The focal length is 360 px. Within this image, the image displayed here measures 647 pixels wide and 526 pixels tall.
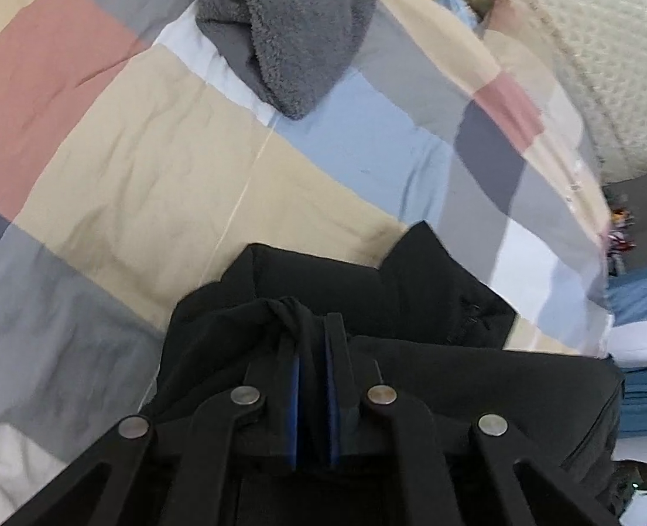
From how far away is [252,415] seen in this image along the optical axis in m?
0.077

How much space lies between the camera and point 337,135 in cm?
41.6

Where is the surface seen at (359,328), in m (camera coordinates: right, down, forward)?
(0.031, 0.058, 0.314)

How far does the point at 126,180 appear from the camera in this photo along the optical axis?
11.09 inches

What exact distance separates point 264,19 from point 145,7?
15.1 cm

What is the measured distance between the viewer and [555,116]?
709 millimetres

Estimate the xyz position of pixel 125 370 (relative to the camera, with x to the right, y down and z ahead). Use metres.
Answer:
(-0.163, 0.093, 0.261)

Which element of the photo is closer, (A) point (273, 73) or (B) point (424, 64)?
(A) point (273, 73)

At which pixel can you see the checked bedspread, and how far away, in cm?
(106,127), 27.6 cm

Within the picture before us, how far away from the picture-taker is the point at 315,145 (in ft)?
1.309

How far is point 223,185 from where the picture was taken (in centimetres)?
33.5

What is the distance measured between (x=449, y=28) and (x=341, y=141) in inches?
13.53

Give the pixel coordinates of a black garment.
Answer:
[434, 297]

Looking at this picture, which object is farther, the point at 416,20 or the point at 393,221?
the point at 416,20

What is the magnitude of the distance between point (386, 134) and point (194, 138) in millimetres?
256

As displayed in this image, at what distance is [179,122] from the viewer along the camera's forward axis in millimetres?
318

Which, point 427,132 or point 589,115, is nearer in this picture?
point 427,132

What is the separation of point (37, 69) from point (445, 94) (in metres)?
0.592

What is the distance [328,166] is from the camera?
0.405m
